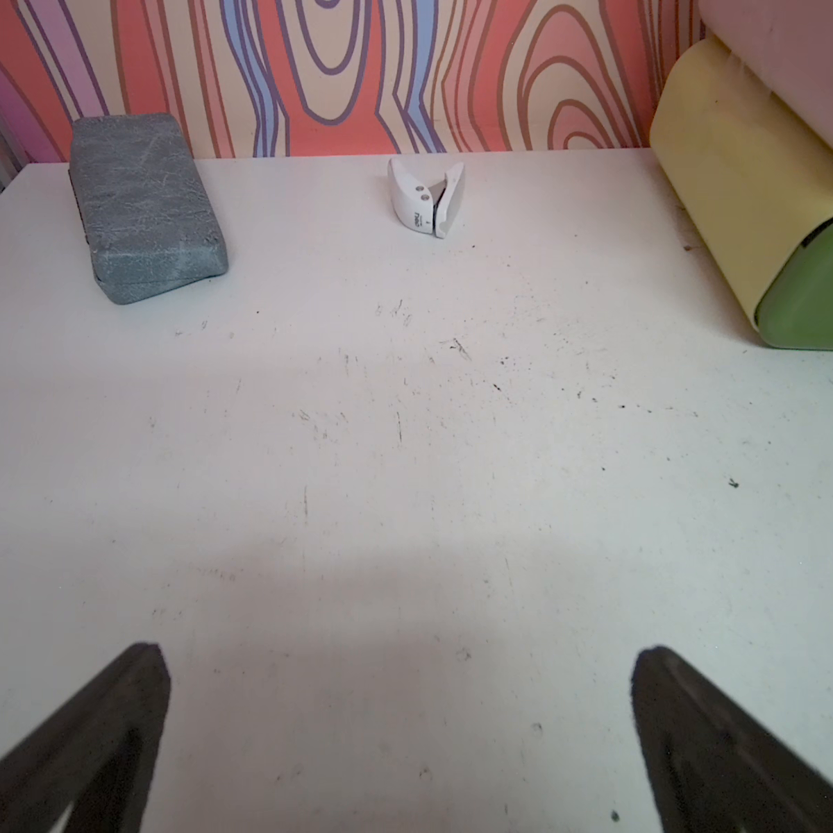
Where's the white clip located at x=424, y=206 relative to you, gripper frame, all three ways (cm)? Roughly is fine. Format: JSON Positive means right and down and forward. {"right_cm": 1, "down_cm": -6, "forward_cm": 25}
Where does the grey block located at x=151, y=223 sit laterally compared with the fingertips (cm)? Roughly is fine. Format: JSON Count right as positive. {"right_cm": -14}
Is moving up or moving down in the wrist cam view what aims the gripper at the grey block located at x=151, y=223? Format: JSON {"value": "up"}
